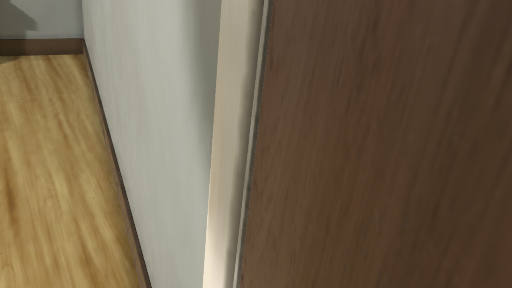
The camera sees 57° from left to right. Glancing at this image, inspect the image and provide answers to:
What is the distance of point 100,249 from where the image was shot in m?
1.168

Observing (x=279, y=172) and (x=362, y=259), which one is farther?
(x=279, y=172)

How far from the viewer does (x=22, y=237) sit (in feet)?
3.859

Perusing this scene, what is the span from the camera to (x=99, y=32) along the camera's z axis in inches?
59.91

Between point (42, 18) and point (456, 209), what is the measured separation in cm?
237.2

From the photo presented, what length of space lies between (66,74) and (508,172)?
85.72 inches

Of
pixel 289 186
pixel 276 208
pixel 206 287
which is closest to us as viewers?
pixel 289 186

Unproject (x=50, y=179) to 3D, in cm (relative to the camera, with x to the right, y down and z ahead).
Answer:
(-61.3, 10.6, 140.1)

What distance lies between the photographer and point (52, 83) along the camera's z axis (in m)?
2.001

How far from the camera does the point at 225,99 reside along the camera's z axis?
14.89 inches

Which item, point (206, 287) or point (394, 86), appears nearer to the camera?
point (394, 86)

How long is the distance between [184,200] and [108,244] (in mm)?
660

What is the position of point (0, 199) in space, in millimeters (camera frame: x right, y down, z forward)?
(-705, 153, 1296)

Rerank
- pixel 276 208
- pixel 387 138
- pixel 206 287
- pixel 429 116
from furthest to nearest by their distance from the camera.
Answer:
1. pixel 206 287
2. pixel 276 208
3. pixel 387 138
4. pixel 429 116

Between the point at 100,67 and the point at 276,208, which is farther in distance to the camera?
the point at 100,67

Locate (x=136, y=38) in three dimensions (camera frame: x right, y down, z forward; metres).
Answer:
(-0.215, -0.190, 0.846)

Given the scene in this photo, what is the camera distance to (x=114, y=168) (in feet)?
4.502

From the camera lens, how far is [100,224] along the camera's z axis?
4.097 ft

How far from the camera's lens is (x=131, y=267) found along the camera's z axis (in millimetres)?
1126

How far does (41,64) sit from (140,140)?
150.8 cm

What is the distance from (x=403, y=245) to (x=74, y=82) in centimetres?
203.3

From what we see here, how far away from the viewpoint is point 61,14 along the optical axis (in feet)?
7.305
